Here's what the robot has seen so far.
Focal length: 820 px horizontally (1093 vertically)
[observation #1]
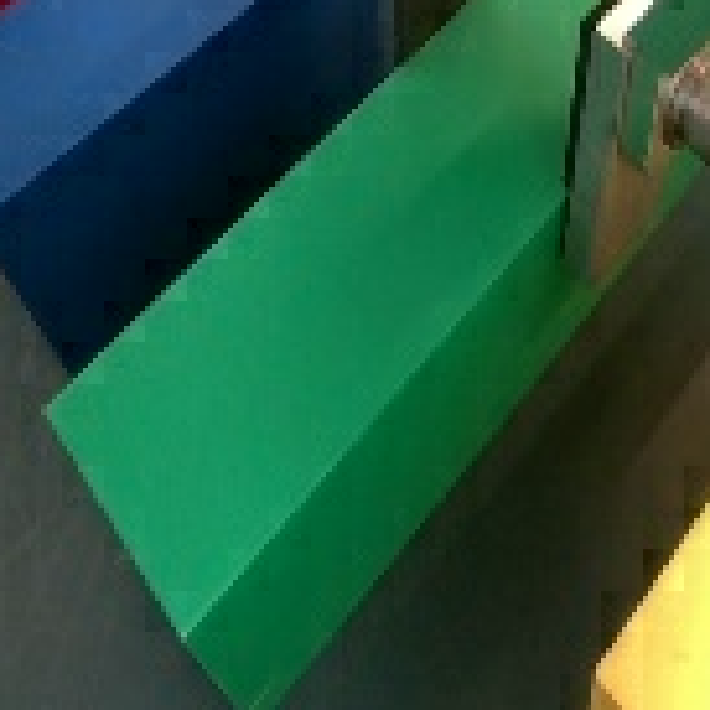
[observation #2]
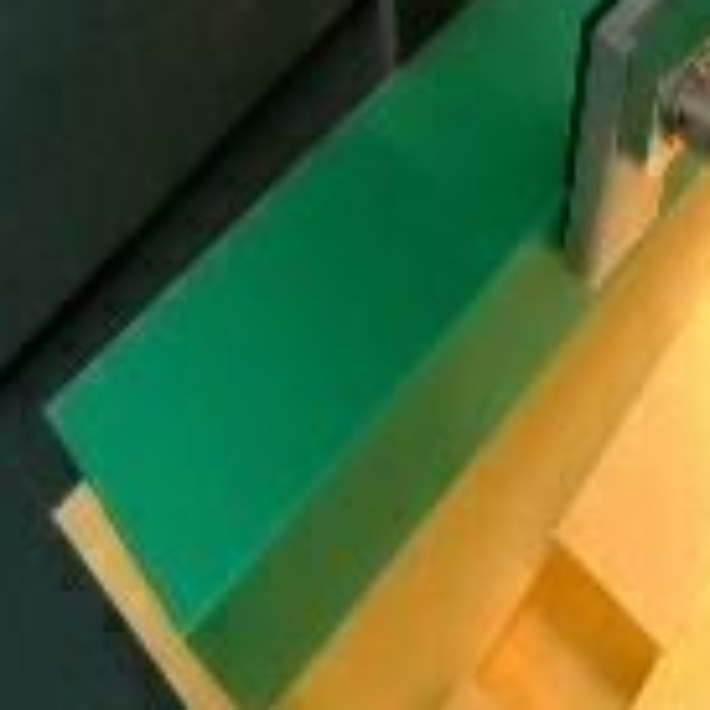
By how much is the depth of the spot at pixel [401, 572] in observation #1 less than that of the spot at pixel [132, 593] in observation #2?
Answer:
6.3 cm
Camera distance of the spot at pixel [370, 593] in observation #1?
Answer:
approximately 14.4 cm
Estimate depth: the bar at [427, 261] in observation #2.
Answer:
approximately 12.6 cm
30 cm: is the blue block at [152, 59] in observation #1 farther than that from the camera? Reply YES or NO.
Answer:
NO
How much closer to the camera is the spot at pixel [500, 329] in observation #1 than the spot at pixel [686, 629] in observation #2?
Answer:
6.4 cm
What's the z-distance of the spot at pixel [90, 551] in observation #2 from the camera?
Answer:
approximately 21.3 cm
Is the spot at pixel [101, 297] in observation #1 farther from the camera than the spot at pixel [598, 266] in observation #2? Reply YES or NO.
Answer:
YES
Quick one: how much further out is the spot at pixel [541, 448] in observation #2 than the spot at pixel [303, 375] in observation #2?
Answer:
approximately 9.8 cm
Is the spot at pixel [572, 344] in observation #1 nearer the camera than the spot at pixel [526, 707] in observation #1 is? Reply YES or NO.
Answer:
NO
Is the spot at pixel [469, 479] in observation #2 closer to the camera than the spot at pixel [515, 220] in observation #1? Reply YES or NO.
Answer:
NO
